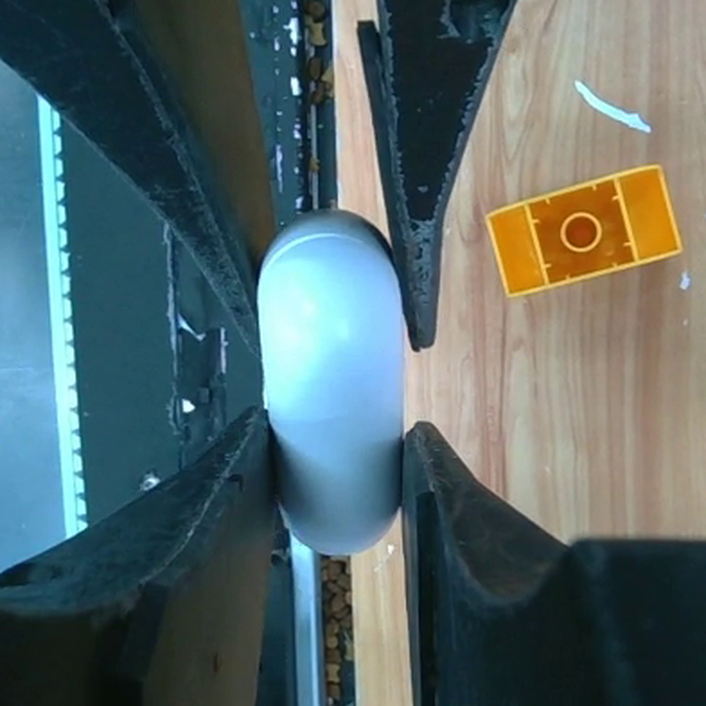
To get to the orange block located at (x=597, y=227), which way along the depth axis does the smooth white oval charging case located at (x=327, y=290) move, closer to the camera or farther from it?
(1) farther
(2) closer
1
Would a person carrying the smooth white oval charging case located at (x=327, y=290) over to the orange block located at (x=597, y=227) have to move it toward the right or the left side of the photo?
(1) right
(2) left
1
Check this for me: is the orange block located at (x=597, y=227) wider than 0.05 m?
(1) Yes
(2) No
2
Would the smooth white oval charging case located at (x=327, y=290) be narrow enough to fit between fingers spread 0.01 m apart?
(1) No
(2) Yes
1
